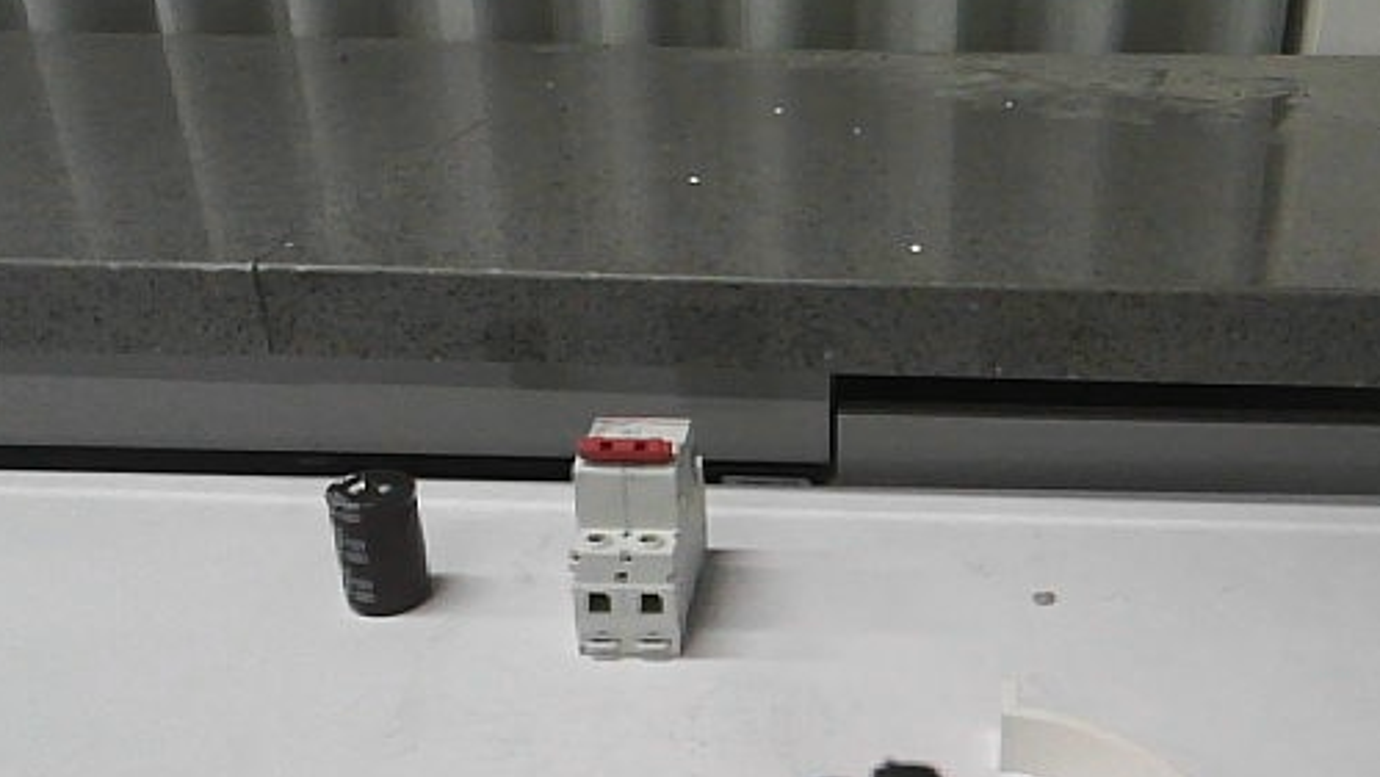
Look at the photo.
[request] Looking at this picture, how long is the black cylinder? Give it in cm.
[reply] 5.2 centimetres
